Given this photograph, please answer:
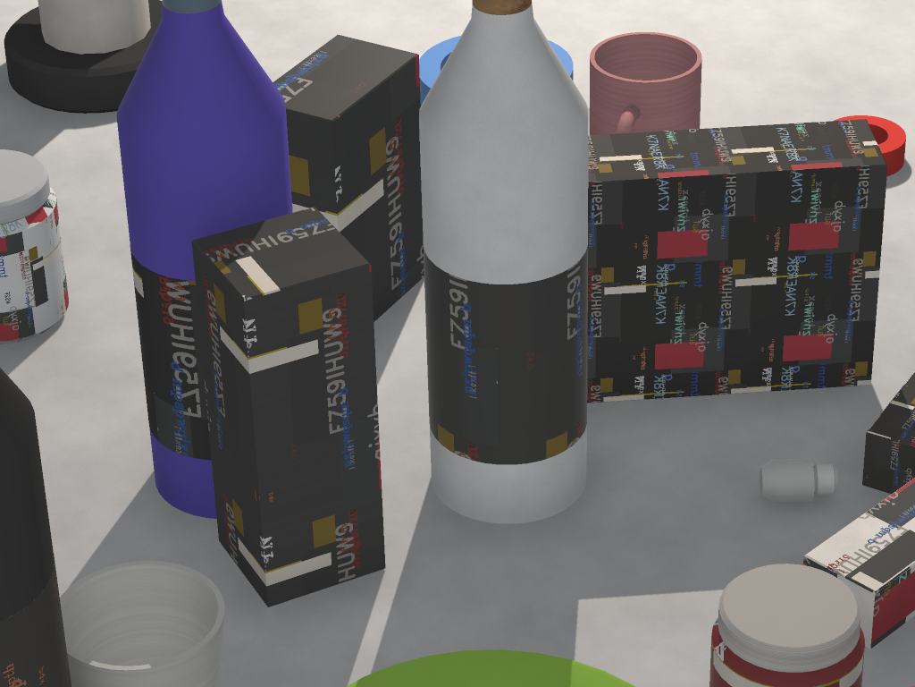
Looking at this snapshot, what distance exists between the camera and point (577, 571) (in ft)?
4.602

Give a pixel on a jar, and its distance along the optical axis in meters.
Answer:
[787, 631], 1.183 meters

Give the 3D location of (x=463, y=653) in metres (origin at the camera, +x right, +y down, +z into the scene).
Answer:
(0.003, 0.156, 1.315)

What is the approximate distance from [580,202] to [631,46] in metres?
0.366

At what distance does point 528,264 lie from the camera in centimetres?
135.0

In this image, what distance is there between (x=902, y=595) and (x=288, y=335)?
344mm

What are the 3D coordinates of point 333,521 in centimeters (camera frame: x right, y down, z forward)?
(-6.5, 9.3, 137.4)

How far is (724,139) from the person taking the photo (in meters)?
1.493

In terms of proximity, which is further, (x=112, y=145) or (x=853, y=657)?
(x=112, y=145)

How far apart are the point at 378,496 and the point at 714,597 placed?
186 mm

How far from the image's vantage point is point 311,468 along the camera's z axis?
134.9 cm

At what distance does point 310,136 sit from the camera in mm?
1520

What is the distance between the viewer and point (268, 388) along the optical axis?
1.311 meters

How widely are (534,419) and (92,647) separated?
27.8 cm

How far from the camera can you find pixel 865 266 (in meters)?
1.500

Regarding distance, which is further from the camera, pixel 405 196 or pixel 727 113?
pixel 727 113

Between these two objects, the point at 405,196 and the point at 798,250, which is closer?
the point at 798,250

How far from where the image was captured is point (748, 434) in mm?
1506
